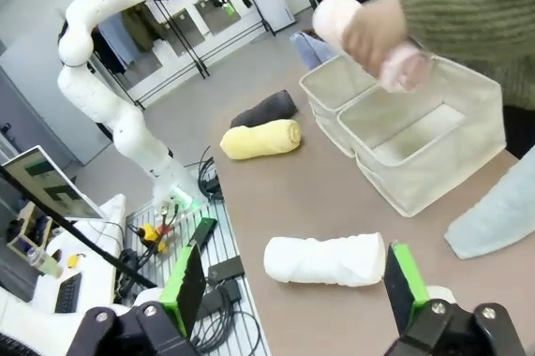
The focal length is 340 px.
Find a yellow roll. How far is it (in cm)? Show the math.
Pixel: (274, 138)
Endpoints: (258, 126), (263, 154)
Apparent size = √((263 − 258)² + (154 − 126)²) = 28 px
Actual size ≈ 7.8 cm
Depth = focal length × actual size ÷ apparent size = 340 × 7.8 ÷ 28 = 94.7 cm
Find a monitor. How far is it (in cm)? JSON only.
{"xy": [34, 169], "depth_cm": 94.3}
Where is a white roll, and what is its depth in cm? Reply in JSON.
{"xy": [348, 260], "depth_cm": 52.0}
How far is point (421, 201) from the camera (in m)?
0.596
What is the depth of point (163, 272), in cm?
101.1
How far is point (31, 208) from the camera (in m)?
2.314
